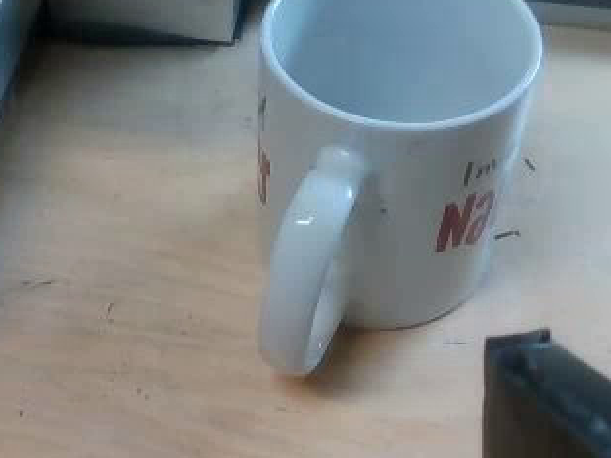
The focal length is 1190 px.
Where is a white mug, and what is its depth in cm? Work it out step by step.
Location: (400, 153)
Edge pixels: (257, 163), (514, 163)
Size in the image = 514 − 257 = 257 px
Real size ≈ 7.7 cm
Distance = focal length × real size / size in the image = 1190 × 7.7 / 257 = 35.7 cm
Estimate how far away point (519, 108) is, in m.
0.341
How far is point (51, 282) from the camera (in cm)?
41.4
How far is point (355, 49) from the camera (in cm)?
40.0
